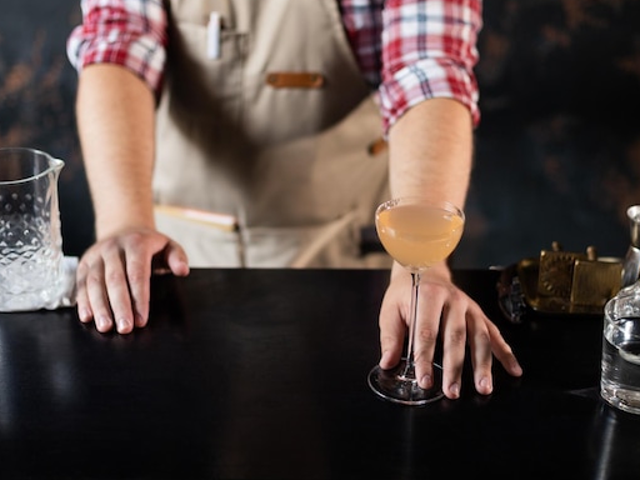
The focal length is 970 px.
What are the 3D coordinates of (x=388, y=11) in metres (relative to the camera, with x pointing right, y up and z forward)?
(0.13, 0.44, 1.87)

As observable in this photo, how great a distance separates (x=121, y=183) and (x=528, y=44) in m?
1.55

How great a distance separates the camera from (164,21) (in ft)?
6.55

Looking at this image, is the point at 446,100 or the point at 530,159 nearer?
the point at 446,100

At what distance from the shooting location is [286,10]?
202 cm

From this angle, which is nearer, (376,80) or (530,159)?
(376,80)

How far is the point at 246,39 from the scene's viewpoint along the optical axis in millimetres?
2048

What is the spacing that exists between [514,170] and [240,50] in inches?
47.8

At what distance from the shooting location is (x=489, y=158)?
2.96 meters

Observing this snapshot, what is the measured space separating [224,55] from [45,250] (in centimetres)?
75

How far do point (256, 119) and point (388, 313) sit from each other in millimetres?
856

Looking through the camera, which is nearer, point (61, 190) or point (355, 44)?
point (355, 44)

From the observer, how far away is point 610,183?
2.99 meters

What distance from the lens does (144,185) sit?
173 centimetres

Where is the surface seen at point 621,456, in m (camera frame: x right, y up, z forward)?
(0.34, -0.25, 1.09)

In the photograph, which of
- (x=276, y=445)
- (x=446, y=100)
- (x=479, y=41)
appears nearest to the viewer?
(x=276, y=445)

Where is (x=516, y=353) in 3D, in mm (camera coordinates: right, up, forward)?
(271, -156, 1332)

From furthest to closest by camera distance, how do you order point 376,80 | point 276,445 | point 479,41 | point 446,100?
point 479,41 → point 376,80 → point 446,100 → point 276,445

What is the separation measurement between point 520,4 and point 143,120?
4.55 ft

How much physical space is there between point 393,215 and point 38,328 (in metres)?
0.54

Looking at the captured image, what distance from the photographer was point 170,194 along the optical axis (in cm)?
220

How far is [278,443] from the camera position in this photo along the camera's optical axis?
1.10 meters

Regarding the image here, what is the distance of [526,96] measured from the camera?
9.47 ft
